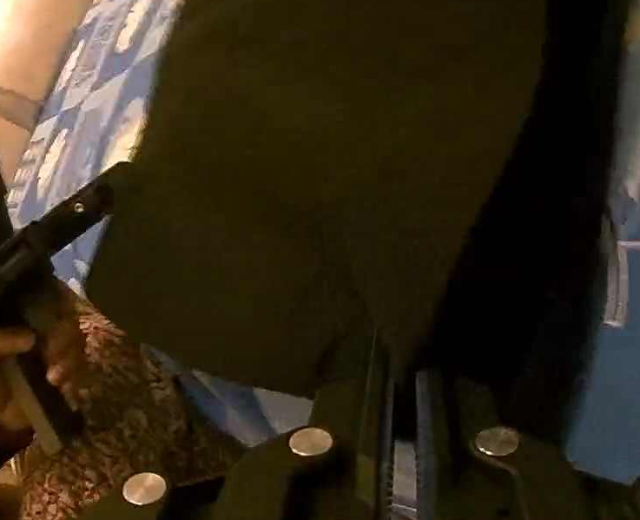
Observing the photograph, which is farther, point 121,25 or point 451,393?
point 121,25

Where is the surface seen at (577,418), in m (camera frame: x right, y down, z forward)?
(0.070, 0.046, 0.133)

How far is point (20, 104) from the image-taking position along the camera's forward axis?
3.599 ft

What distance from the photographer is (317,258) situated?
18.6 centimetres

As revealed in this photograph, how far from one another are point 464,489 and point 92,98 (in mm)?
777

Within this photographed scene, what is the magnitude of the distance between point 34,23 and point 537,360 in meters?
1.343

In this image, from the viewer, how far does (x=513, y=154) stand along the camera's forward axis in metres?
0.137

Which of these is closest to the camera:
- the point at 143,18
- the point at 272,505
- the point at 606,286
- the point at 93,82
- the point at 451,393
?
the point at 272,505

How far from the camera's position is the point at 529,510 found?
6.1 cm

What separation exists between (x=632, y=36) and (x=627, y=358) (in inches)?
4.10

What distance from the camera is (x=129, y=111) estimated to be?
1.715 ft

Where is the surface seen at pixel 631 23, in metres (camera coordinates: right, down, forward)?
(0.101, -0.077, 0.143)

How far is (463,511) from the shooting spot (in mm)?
68

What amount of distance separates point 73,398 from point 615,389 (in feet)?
1.002

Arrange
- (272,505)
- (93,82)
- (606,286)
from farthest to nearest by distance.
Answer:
(93,82) → (606,286) → (272,505)

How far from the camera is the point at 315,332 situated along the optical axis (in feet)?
0.595

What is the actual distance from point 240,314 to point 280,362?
28 millimetres

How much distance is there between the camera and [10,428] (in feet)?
1.064

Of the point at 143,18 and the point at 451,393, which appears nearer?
the point at 451,393

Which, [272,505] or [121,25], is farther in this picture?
[121,25]

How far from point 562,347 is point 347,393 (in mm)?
76

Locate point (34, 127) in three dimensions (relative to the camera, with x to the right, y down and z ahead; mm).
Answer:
(-696, -293, 1128)

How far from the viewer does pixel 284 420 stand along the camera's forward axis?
0.754ft
